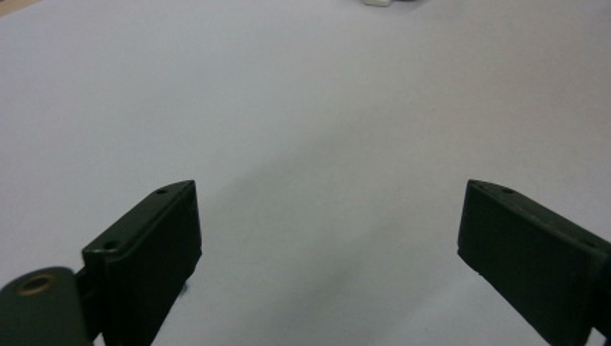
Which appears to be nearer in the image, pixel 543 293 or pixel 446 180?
pixel 543 293

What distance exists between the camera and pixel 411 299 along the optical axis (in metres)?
0.146

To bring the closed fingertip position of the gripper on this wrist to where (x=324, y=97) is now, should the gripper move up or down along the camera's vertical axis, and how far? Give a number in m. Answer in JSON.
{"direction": "up", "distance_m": 0.060}

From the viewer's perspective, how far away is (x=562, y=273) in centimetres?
6.4

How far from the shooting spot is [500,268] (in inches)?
3.19

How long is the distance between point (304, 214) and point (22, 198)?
187mm

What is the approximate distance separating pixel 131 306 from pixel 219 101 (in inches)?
7.15

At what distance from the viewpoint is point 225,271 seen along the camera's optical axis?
0.163 metres

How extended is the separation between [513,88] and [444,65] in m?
0.046

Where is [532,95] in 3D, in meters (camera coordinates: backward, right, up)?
(-0.196, 0.143, 0.049)

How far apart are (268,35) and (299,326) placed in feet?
0.715

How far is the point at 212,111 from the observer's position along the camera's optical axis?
221 mm

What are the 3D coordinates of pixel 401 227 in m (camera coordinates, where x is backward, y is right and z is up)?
(-0.163, 0.050, -0.028)

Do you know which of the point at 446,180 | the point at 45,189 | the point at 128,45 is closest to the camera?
the point at 446,180

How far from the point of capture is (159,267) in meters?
0.074

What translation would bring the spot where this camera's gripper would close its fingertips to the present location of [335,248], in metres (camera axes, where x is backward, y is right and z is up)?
(-0.049, 0.006, -0.032)

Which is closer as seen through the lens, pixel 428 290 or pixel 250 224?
pixel 428 290

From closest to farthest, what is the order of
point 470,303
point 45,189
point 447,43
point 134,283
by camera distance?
point 134,283 < point 470,303 < point 45,189 < point 447,43

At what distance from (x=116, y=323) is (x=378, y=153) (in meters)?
0.155

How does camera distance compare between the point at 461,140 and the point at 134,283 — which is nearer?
the point at 134,283

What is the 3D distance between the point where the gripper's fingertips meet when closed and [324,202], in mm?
63

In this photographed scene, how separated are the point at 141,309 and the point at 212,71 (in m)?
0.210

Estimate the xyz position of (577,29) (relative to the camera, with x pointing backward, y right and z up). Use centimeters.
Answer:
(-21.9, 19.1, 10.1)

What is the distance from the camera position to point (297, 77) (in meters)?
0.228

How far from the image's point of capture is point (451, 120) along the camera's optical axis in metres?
0.193

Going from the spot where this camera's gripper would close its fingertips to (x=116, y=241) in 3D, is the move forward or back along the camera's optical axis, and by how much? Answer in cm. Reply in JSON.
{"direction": "back", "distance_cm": 4.8}

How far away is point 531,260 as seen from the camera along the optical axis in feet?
0.234
